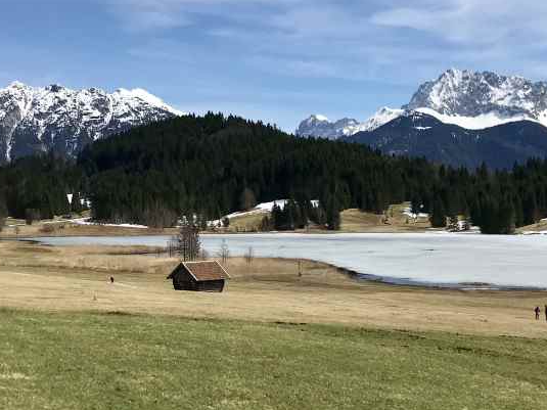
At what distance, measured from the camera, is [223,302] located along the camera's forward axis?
71.1 m

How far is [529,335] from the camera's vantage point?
55.6 metres

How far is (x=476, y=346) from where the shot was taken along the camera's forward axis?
47.8 m

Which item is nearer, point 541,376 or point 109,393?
point 109,393

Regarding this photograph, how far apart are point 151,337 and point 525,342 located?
2745cm

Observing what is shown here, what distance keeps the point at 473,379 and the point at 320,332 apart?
51.8ft

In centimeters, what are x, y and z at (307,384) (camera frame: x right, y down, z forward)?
(154, 818, 3211)

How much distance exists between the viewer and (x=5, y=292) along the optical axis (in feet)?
215

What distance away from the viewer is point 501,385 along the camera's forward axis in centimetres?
3524

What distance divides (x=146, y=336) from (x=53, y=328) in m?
5.53

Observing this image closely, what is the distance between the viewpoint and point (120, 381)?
1187 inches

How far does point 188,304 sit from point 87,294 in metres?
11.1

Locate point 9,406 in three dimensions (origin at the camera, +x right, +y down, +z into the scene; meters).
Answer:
(-8.93, 6.86, 24.57)

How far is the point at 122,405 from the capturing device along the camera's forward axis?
26363mm

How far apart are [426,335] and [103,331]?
2321 cm

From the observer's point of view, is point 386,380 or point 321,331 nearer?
point 386,380

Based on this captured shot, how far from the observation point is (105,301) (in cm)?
6449

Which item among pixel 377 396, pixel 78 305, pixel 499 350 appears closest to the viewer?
pixel 377 396

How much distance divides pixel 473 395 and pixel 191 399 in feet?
44.0

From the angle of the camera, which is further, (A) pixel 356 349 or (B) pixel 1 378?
(A) pixel 356 349

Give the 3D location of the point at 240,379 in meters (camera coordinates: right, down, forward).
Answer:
(-1.47, 7.93, 32.21)

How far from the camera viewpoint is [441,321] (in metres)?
62.6

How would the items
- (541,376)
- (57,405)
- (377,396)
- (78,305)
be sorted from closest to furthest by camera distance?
(57,405)
(377,396)
(541,376)
(78,305)
